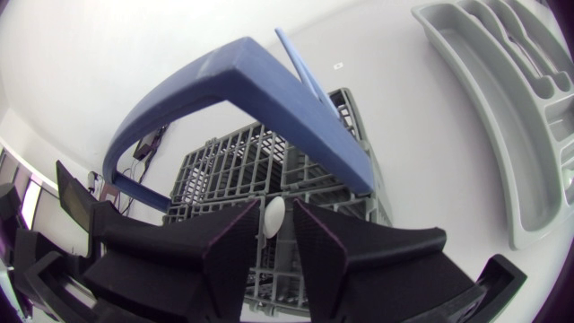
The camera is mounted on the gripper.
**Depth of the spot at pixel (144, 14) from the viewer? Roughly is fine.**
Around 46 cm.

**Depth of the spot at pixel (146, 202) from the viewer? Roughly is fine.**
Around 19 cm.

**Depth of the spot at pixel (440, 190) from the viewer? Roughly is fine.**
Around 16 cm.

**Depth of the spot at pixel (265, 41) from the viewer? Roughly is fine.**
Around 59 cm.

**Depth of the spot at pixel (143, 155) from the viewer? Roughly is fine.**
Around 91 cm.

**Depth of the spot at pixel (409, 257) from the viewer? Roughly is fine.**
Around 4 cm.

